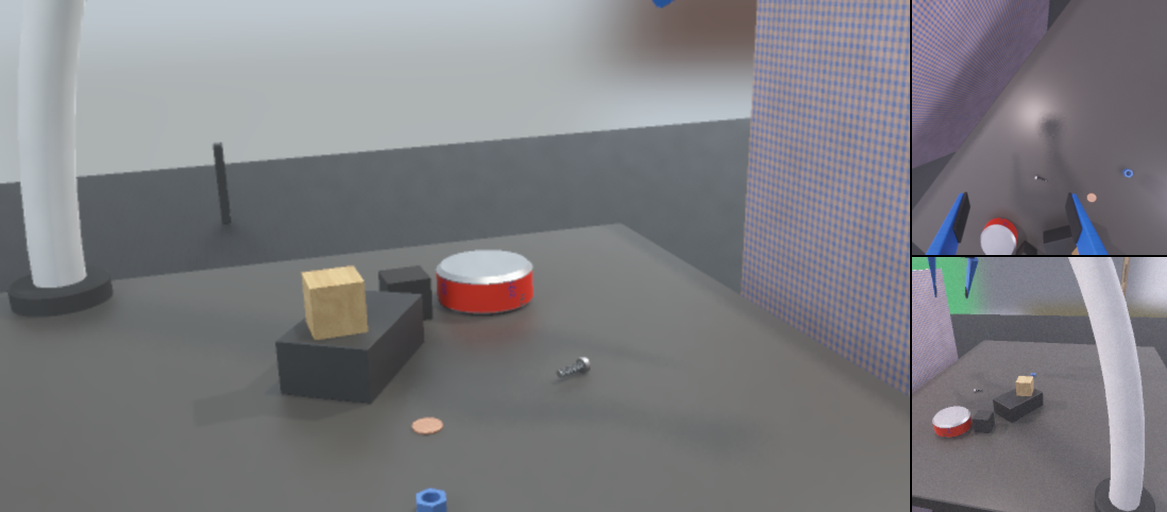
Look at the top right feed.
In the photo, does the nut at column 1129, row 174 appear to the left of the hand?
nope

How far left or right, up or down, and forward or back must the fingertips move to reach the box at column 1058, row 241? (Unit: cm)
You'd move 8.7 cm right, 27.8 cm down and 9.7 cm forward.

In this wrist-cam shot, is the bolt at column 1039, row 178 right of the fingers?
yep

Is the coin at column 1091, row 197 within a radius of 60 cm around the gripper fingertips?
yep

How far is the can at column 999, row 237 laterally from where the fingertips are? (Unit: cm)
Estimate: 4.4 cm left.

